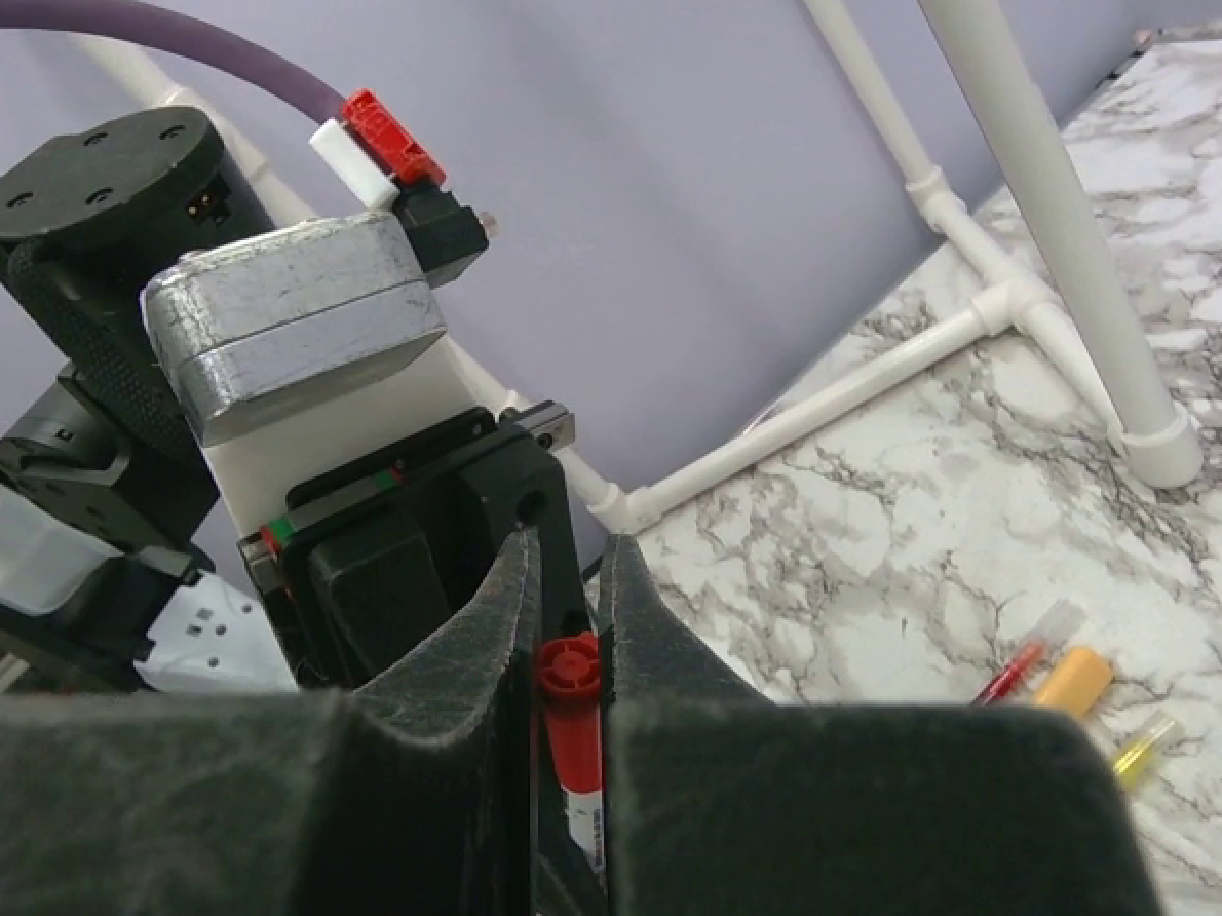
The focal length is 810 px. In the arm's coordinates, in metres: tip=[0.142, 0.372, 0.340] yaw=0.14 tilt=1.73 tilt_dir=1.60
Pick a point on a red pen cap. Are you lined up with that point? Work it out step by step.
Red pen cap: pixel (565, 662)
Going straight down, the gripper lands at: (584, 557)
Offset right in the image ~ 0.008 m (measured parallel to the ground, though from here the point appears left of the landing spot)
Offset up in the image ~ -0.035 m
Image right, in the arm's axes = (cos(yaw), sin(yaw)) = (cos(0.14), sin(0.14)) = (0.990, 0.140)
Image up, in the arm's axes = (-sin(yaw), cos(yaw)) = (-0.140, 0.990)
Move = offset right * image right + offset up * image up = 0.008 * (0.990, 0.140) + (-0.035) * (-0.140, 0.990) = (0.013, -0.034) m
New position = tip + move = (0.142, 0.372) + (0.013, -0.034) = (0.155, 0.338) m
Length of the move = sqrt(0.013**2 + (-0.034)**2) = 0.036 m
Lined up (within 0.02 m)? 0.036 >= 0.02, so no
